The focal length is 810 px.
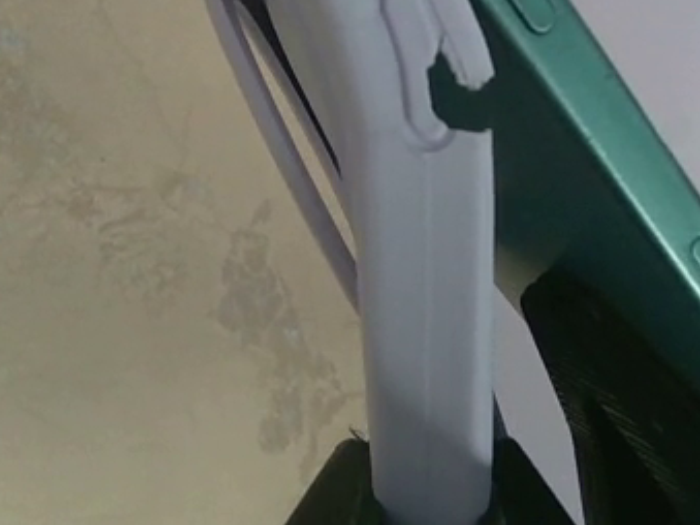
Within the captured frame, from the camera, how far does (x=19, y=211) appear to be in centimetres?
37.4

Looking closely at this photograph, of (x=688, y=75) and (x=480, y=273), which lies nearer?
(x=480, y=273)

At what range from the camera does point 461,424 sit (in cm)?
7.2

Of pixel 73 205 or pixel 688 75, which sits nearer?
pixel 73 205

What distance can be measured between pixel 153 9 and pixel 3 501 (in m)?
0.297

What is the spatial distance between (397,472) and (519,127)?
37 mm

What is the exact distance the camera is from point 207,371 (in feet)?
1.579

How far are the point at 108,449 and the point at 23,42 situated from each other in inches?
7.82

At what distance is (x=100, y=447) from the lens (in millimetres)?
394

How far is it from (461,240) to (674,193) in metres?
0.029

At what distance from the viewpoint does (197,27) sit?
0.541m

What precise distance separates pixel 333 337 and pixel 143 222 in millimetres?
226

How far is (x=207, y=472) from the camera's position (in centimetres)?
46.4

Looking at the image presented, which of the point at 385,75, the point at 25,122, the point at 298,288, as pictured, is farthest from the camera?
the point at 298,288

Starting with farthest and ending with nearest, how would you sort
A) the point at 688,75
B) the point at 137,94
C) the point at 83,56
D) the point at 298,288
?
the point at 688,75 > the point at 298,288 > the point at 137,94 > the point at 83,56

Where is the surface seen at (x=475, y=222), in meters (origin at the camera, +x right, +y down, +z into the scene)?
(0.011, -0.003, 0.067)

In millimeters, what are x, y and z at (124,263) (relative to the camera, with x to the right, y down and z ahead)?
(-117, 0, 434)

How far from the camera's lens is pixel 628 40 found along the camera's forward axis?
68.9 centimetres

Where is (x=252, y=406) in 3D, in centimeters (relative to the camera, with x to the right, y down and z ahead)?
(-5.9, 8.8, 51.7)

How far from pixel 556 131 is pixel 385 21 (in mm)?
26

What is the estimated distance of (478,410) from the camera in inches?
2.84

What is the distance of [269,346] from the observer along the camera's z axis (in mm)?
549

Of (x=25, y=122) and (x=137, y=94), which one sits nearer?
(x=25, y=122)
